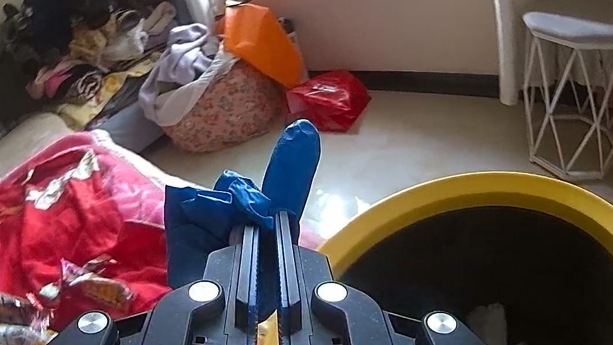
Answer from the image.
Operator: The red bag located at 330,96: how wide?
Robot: 1.2ft
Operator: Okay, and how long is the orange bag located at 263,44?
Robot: 1.4ft
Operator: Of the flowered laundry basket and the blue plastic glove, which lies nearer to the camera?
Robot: the blue plastic glove
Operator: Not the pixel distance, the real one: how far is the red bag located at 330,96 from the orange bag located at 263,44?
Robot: 1.2ft
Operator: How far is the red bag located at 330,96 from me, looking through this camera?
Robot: 4.7ft
